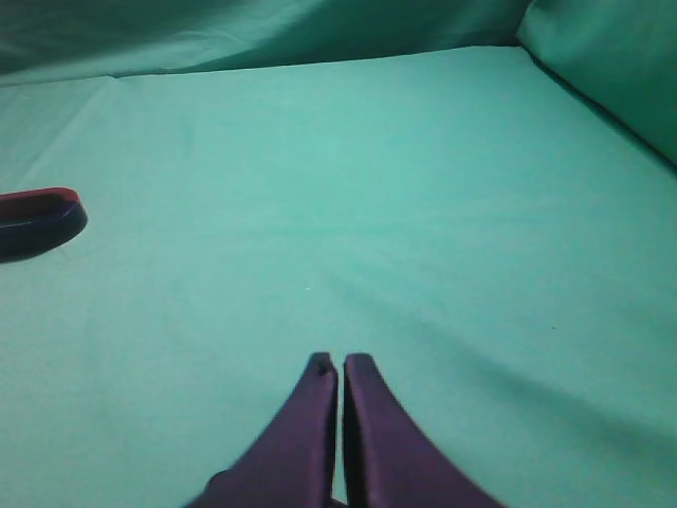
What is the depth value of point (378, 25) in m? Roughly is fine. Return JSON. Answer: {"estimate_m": 0.62}
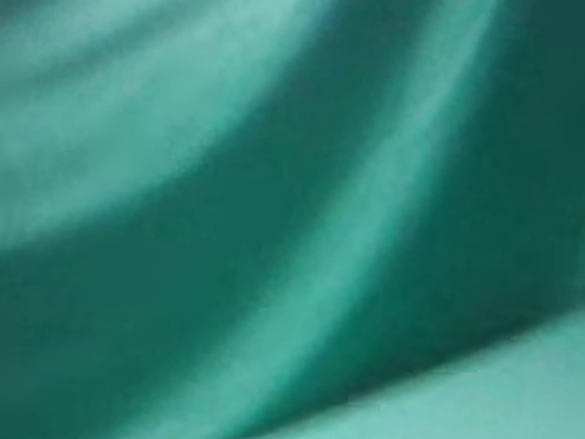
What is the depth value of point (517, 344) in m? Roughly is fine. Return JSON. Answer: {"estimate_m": 0.68}
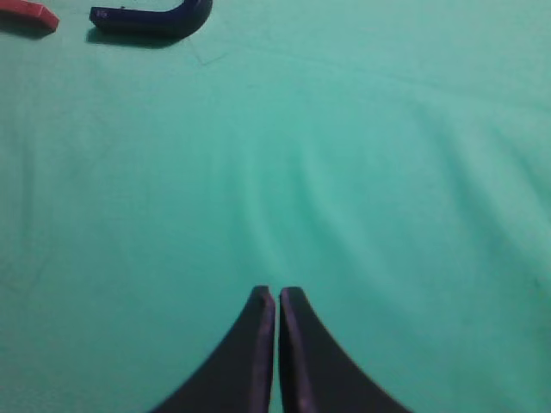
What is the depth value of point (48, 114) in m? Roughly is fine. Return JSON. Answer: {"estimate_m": 0.34}
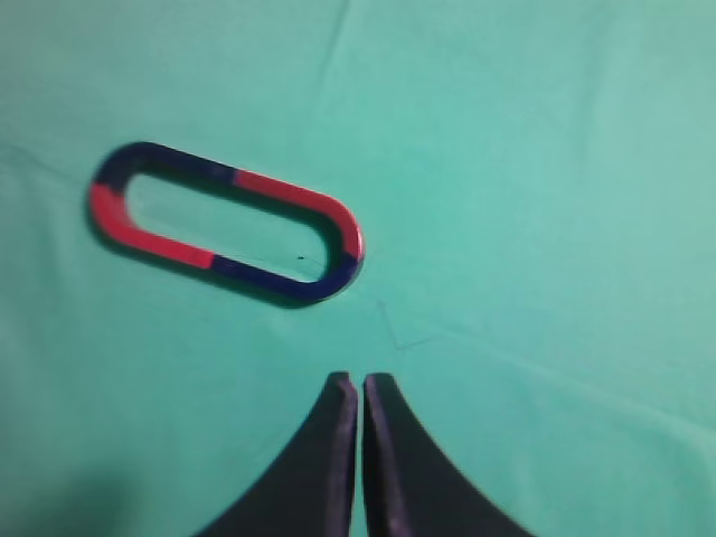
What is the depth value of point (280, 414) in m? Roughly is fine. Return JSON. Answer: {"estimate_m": 0.34}
